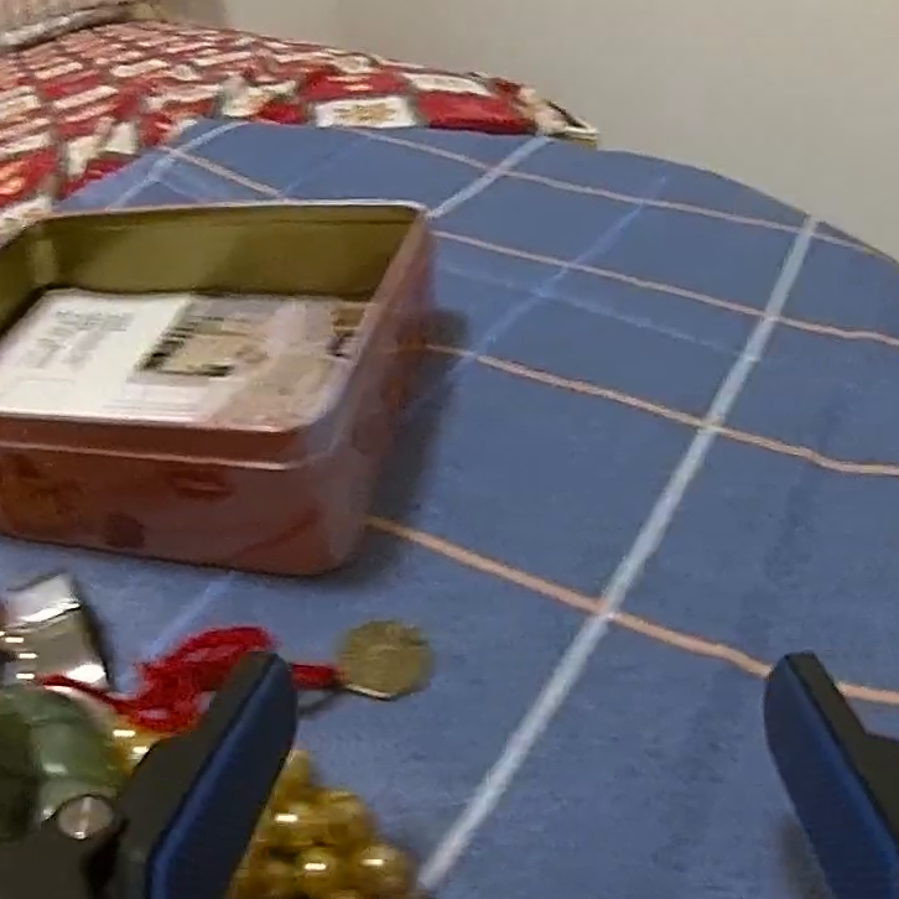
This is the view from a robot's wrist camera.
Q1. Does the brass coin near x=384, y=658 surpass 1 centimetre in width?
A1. yes

